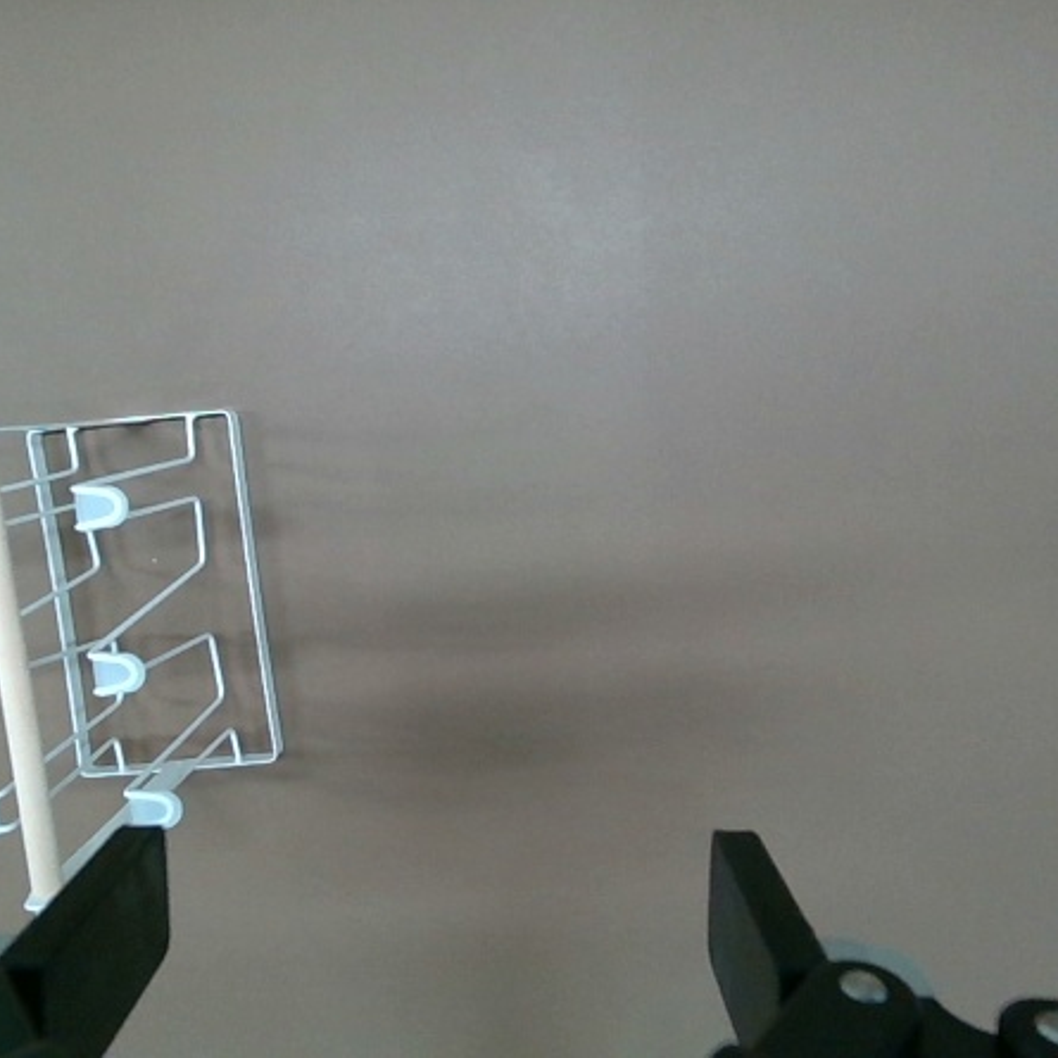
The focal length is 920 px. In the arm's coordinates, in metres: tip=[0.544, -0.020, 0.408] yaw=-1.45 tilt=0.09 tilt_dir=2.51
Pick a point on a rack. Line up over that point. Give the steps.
Rack: pixel (17, 678)
Going straight down, the gripper lands at: (525, 498)
Gap right in the picture ≈ -0.227 m
Gap up in the picture ≈ -0.056 m
Picture right, in the arm's axes = (cos(yaw), sin(yaw)) = (cos(-1.45), sin(-1.45)) = (0.121, -0.993)
Picture up, in the arm's axes = (-sin(yaw), cos(yaw)) = (0.993, 0.121)
Move = gap right × picture right + gap up × picture up = -0.227 × (0.121, -0.993) + (-0.056) × (0.993, 0.121) = (-0.083, 0.219) m
Target = tip + move = (0.544, -0.020) + (-0.083, 0.219) = (0.461, 0.199) m
Distance to move = √((-0.083)² + 0.219²) = 0.234 m
Lined up already (within 0.02 m)? 0.234 ≥ 0.02, so no
